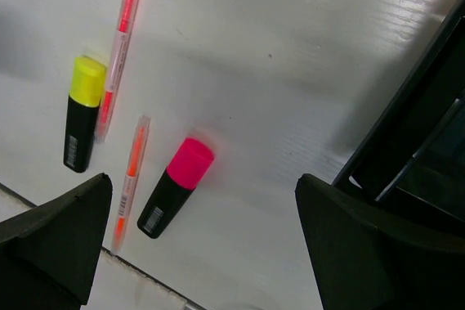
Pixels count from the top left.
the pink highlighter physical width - 2.6 centimetres
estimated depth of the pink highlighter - 23.1 centimetres
